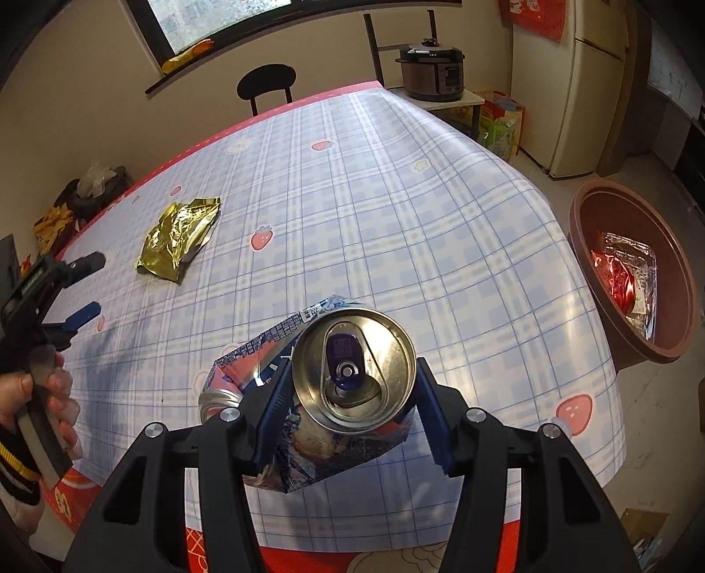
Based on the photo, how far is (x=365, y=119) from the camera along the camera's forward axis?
13.01 inches

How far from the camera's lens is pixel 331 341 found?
104 mm

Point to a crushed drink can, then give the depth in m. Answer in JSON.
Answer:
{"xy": [335, 384], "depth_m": 0.099}

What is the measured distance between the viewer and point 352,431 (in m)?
0.092

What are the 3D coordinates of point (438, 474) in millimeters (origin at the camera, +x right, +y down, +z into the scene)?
(52, 109, 130)

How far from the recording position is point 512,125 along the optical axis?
1044mm

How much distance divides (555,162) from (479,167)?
1427 millimetres

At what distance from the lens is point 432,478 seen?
130 millimetres

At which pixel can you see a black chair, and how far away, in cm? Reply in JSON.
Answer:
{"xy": [265, 86], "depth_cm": 72.6}

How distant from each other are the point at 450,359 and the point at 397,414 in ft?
0.262

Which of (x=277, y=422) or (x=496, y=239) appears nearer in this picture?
(x=277, y=422)

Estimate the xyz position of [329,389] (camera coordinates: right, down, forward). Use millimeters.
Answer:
(-8, 38, 101)

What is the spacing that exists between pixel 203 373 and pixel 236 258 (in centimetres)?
11.5

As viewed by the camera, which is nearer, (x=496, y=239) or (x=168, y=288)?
(x=496, y=239)

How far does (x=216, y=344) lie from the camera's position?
20.8 cm

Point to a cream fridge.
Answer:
[586,88]

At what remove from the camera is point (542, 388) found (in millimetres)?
125

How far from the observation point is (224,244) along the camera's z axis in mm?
265

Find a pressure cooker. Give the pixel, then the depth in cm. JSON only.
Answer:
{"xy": [434, 71], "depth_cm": 75.5}

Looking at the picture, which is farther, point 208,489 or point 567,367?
point 567,367

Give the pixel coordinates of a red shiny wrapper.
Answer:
(617,273)

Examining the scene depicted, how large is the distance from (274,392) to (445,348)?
0.117m

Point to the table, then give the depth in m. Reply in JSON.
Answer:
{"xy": [397, 199], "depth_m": 0.237}
